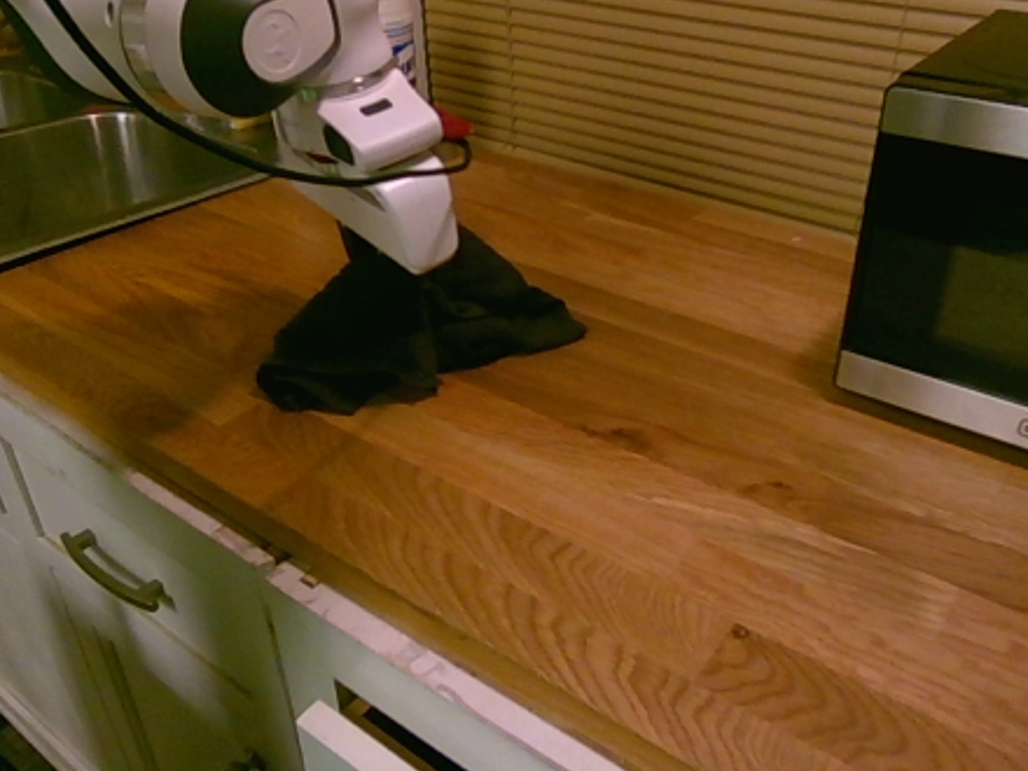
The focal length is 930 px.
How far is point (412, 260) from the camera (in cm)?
62.6
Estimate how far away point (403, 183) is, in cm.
60.0
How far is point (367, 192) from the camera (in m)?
0.640
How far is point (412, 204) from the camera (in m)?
0.606
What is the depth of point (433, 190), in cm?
61.2
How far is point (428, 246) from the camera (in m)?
0.624
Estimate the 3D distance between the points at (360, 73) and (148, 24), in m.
0.142
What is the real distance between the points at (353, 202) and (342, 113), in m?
0.081
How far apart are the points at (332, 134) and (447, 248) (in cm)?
10.6
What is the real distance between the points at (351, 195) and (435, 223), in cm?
8.0
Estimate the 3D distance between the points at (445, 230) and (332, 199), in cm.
11.7
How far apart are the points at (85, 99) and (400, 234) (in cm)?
20.8
